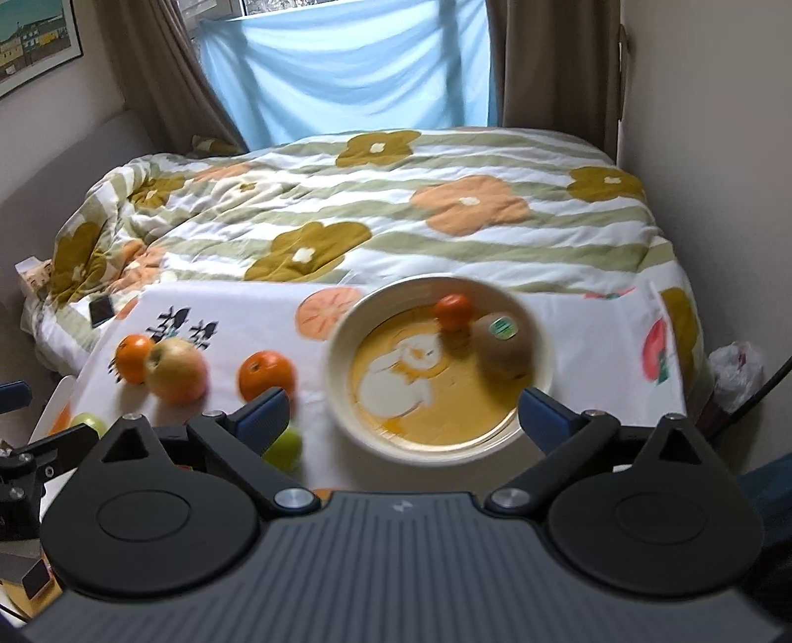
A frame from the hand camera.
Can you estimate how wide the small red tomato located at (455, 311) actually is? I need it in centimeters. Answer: 3.6 cm
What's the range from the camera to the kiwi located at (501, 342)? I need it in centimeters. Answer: 30.3 cm
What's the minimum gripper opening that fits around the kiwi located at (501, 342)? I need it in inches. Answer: 2.1 in
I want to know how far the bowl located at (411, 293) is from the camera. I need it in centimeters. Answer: 38.5 cm
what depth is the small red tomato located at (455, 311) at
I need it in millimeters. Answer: 350 mm
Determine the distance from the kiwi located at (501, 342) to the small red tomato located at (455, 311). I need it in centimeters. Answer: 6.3 cm
